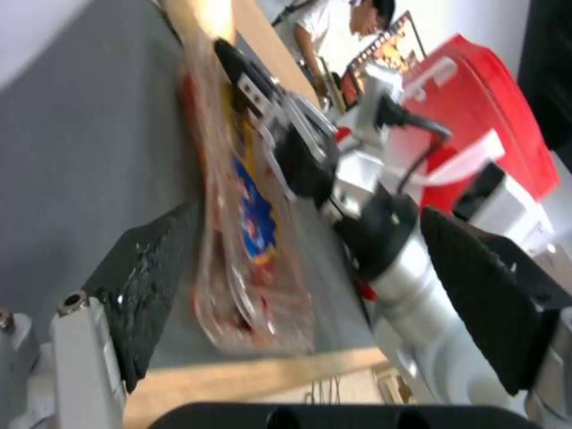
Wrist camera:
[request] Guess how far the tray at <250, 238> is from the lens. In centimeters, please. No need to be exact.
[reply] ~20 cm
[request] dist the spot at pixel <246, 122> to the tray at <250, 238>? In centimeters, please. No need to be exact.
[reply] ~9 cm
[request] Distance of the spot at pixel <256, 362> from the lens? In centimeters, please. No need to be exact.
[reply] ~19 cm
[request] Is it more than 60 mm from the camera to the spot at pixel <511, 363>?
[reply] Yes
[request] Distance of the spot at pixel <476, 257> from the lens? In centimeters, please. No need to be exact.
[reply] ~9 cm
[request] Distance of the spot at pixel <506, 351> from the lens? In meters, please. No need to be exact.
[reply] ~0.08 m
